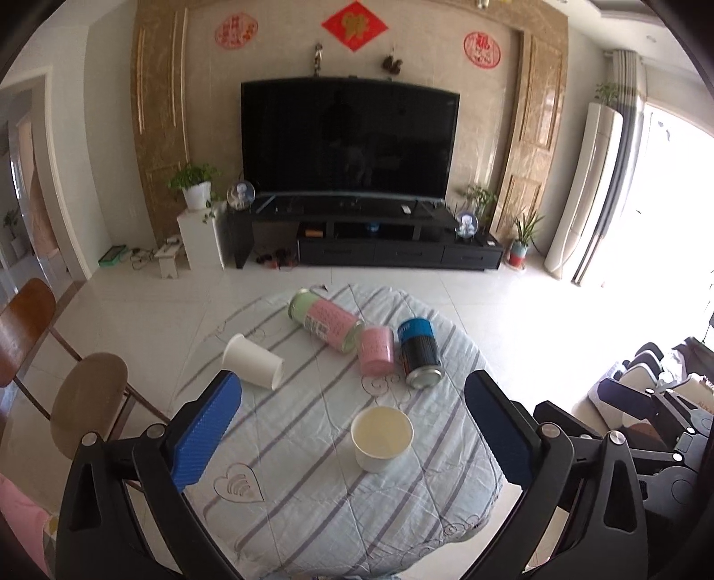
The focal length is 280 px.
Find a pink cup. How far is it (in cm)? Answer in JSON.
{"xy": [377, 349], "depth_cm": 42.8}
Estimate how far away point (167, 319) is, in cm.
144.9
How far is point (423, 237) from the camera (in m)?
1.909
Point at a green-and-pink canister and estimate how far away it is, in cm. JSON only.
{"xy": [325, 319], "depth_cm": 46.6}
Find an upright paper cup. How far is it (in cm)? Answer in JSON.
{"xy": [381, 438], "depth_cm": 28.3}
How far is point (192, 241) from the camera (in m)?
1.693
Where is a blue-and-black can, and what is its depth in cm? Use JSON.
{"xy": [418, 353], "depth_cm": 42.0}
